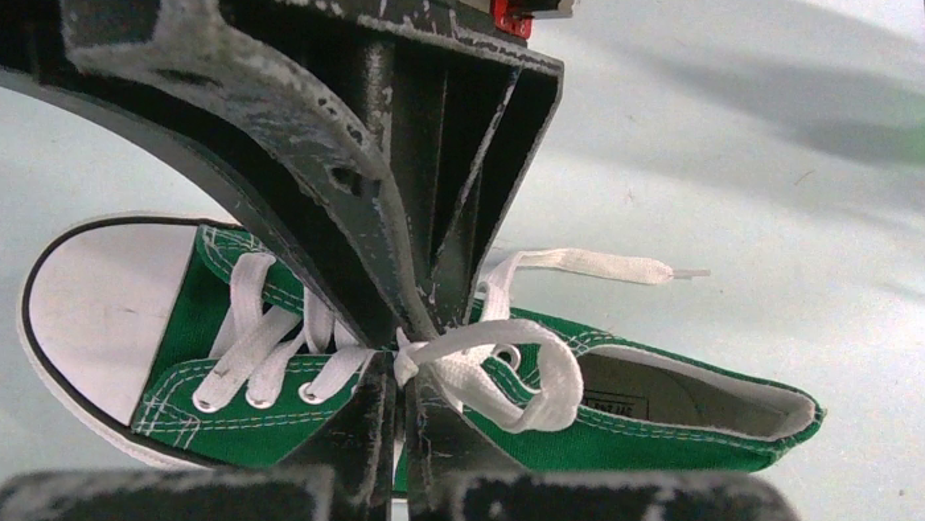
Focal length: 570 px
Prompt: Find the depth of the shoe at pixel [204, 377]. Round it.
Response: 18 centimetres.

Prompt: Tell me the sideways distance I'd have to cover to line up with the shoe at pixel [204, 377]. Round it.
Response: Left 6 centimetres.

